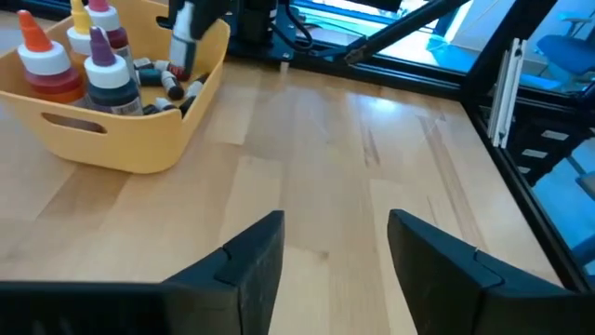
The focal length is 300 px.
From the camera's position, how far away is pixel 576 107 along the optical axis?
514mm

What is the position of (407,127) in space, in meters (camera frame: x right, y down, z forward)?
(0.148, -0.060, 0.415)

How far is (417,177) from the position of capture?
0.349 m

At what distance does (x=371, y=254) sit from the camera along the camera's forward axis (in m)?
0.268

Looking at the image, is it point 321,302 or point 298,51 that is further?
point 298,51

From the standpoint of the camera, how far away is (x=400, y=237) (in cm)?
9.0

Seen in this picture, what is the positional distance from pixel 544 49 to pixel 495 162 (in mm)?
2637

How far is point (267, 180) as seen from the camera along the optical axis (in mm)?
302

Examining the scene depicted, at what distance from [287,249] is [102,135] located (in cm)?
17.1

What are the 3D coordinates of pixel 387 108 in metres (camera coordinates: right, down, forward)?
(0.126, -0.090, 0.436)

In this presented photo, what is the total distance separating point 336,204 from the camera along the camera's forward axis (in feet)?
0.977

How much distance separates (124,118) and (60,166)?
0.107m

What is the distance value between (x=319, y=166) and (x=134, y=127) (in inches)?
7.17

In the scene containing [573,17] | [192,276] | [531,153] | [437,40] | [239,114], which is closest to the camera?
[192,276]

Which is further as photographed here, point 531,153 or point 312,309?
point 531,153

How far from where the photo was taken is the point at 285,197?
29.1 centimetres

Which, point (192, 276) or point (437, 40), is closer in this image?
point (192, 276)

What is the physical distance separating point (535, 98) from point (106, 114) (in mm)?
625

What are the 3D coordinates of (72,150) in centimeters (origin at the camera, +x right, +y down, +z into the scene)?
(-19.3, -1.7, 25.1)

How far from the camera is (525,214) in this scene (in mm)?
350

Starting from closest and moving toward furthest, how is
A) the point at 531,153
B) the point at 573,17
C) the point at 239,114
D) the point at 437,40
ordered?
the point at 239,114
the point at 531,153
the point at 573,17
the point at 437,40

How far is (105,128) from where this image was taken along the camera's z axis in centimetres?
22.2

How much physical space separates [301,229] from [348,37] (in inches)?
14.91
